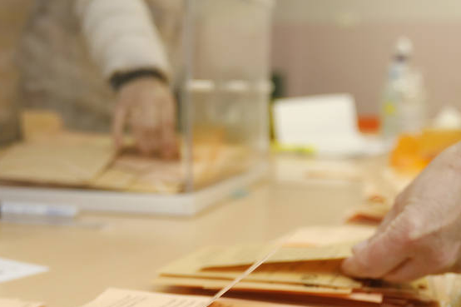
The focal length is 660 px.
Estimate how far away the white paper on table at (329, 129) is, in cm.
202.7
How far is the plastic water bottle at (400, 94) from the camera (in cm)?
210.9
